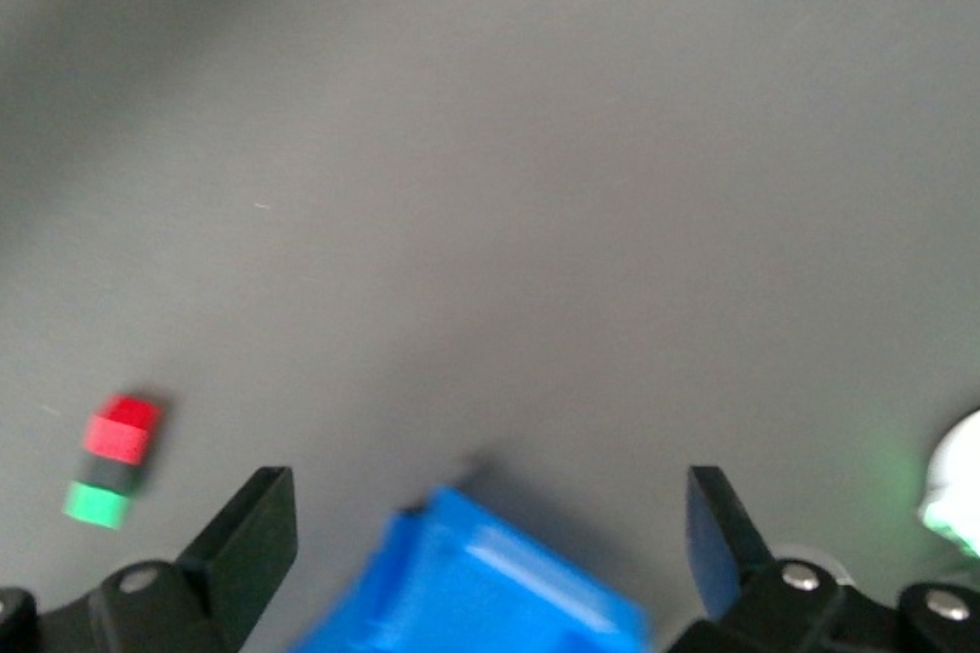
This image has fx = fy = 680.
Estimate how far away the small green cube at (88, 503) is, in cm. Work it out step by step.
True size ≈ 5.5 cm
Edge pixels: (66, 498), (124, 513)
Apparent size = sqrt((124 - 66)^2 + (513 - 498)^2) = 60 px
Distance from the camera = focal length * true size / apparent size = 680 * 5.5 / 60 = 62.3 cm
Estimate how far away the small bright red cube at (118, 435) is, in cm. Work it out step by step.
True size ≈ 5.2 cm
Edge pixels: (111, 459), (131, 398)
Apparent size = sqrt((131 - 111)^2 + (459 - 398)^2) = 64 px
Distance from the camera = focal length * true size / apparent size = 680 * 5.2 / 64 = 55.2 cm
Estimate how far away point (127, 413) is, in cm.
56.4
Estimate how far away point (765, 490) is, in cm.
67.5
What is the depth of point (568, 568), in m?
0.629
